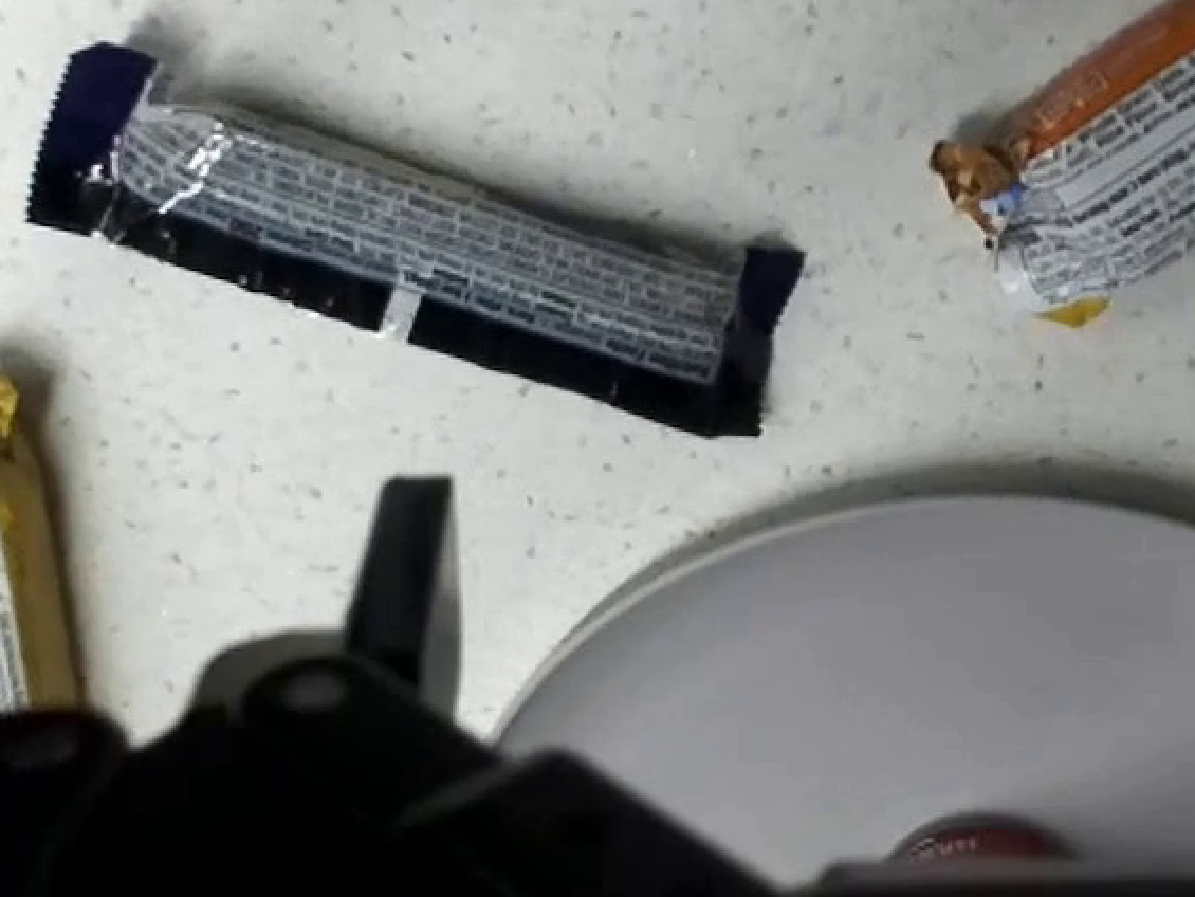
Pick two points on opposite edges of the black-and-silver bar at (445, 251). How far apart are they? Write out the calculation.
Real span ≈ 16.0 cm
Edges: (45, 131), (770, 349)
Span in pixels = √((770 - 45)² + (349 - 131)²) = 757 px
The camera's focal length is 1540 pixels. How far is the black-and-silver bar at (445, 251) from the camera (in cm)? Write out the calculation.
Depth = focal length · real span / span in pixels = 1540 · 16.0 / 757 = 32.5 cm
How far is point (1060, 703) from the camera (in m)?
0.38
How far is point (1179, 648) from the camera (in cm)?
37.3
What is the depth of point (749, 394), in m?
0.34
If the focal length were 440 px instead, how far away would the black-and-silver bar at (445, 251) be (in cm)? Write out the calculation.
Depth = focal length · real span / span in pixels = 440 · 16.0 / 757 = 9.3 cm
